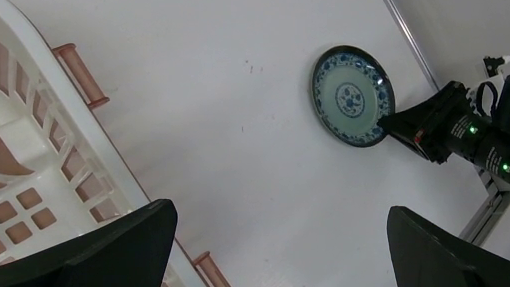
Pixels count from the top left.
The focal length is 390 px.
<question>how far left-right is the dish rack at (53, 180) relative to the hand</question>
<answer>left 0.219 m</answer>
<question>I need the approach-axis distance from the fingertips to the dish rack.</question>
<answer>approximately 0.135 m</answer>
